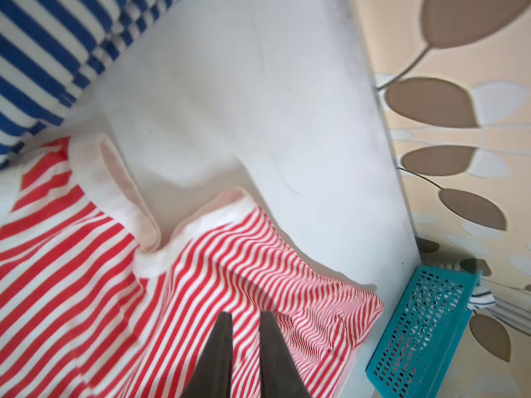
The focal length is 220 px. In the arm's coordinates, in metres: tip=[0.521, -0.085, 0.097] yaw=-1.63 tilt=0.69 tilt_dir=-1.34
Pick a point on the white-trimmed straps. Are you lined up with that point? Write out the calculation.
White-trimmed straps: at (121, 192)
Where the gripper would land if lowered vertically: (178, 256)
Gap right in the image ≈ -0.026 m
Gap up in the image ≈ 0.043 m
Image right, in the arm's axes = (cos(yaw), sin(yaw)) = (cos(-1.63), sin(-1.63)) = (-0.059, -0.998)
Image up, in the arm's axes = (-sin(yaw), cos(yaw)) = (0.998, -0.059)
Move = gap right * image right + gap up * image up = -0.026 * (-0.059, -0.998) + 0.043 * (0.998, -0.059) = (0.044, 0.023) m
Target = tip + move = (0.521, -0.085) + (0.044, 0.023) = (0.565, -0.062) m
Length of the move = sqrt(0.044^2 + 0.023^2) = 0.050 m
Lined up (within 0.02 m)? 0.050 >= 0.02, so no
